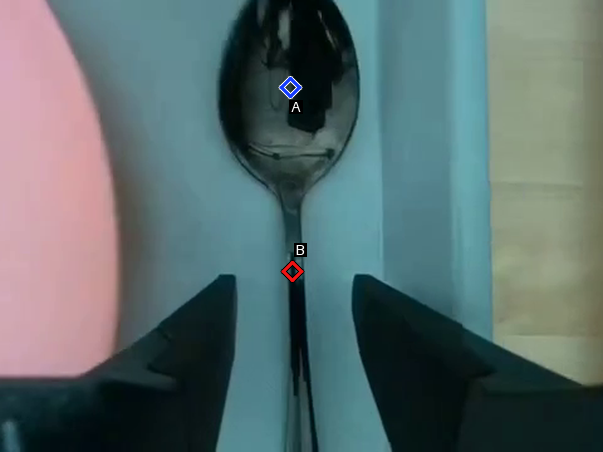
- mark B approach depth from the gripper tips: 6 millimeters
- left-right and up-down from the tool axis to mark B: left: 2 millimeters, up: 4 millimeters
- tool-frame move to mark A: left: 2 millimeters, up: 52 millimeters, forward: 24 millimeters
